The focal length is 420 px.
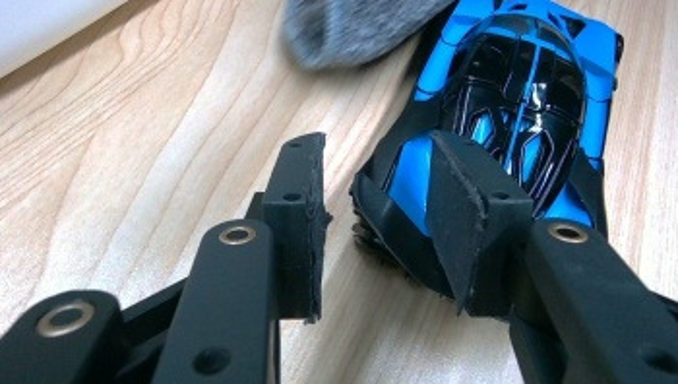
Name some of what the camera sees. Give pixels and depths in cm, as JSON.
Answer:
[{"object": "car", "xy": [520, 72], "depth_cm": 12.8}]

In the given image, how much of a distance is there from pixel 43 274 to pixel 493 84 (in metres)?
0.139

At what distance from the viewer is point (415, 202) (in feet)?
0.346

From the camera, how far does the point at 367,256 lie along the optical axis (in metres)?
0.128

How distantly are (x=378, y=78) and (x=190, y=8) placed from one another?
0.083 metres

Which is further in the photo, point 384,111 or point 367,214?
point 384,111

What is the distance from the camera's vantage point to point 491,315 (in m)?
0.081

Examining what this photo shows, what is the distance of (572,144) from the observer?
120 millimetres

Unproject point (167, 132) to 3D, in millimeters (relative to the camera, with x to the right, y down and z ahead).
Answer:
(-57, -20, 142)

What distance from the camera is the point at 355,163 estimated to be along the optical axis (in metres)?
0.144

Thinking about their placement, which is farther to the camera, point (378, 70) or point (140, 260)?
point (378, 70)

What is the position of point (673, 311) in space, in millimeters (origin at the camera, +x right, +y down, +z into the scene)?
(51, 18, 63)

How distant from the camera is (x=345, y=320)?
0.118 m

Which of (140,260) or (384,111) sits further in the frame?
(384,111)

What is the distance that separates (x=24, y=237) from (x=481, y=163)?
0.407 feet

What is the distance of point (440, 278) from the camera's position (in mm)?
100

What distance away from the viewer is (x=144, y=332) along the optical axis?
67 mm
